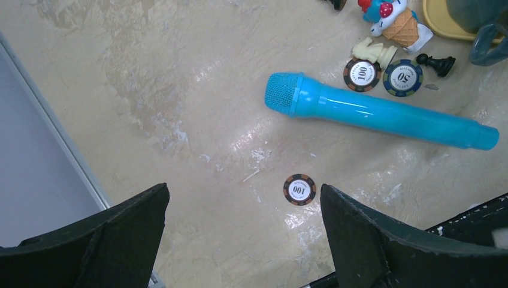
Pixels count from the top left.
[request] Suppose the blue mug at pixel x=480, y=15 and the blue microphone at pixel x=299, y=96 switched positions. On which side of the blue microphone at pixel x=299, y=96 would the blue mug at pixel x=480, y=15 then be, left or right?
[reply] left
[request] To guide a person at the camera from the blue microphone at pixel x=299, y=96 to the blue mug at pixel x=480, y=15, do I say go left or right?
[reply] right
